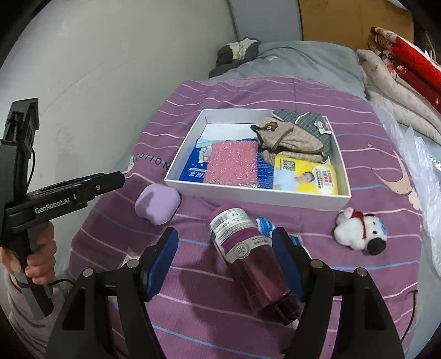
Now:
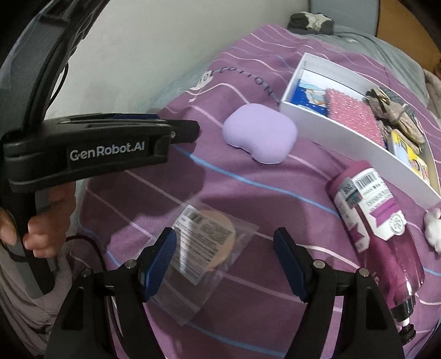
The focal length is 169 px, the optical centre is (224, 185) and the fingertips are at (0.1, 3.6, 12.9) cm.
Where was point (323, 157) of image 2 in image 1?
[201, 206]
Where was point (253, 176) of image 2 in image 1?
[156, 231]
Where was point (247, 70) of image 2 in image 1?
[154, 150]
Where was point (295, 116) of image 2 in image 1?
[176, 186]
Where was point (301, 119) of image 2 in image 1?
[180, 188]
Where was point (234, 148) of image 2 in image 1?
[142, 219]
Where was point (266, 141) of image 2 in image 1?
[154, 212]
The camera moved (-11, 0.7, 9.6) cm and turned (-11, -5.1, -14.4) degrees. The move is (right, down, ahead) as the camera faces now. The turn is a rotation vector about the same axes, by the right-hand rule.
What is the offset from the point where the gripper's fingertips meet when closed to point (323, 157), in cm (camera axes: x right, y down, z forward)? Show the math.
Same point in image 1: (201, 206)
Lens distortion: too large to triangulate
Estimated depth ≈ 15.0 cm
Right of the camera ≈ 10.1 cm
Down from the camera ≈ -2.9 cm
Offset = (right, down, depth) − fingertips = (10.1, -2.9, 15.0) − (0.1, 3.6, 12.9) = (10.0, -6.5, 2.1) cm
Between the fingers? no
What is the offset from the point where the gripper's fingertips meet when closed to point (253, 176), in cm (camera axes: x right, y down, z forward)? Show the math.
Same point in image 1: (156, 231)
Lens distortion: too large to triangulate
Estimated depth ≈ 14.4 cm
Right of the camera = (x − centre x) × depth / focal length = (253 − 224) × 14.4 / 169 = 2.5 cm
Down from the camera = (y − centre y) × depth / focal length = (176 − 185) × 14.4 / 169 = -0.8 cm
Offset = (right, down, depth) − fingertips = (2.5, -0.8, 14.4) − (0.1, 3.6, 12.9) = (2.4, -4.4, 1.5) cm
Between the fingers? no
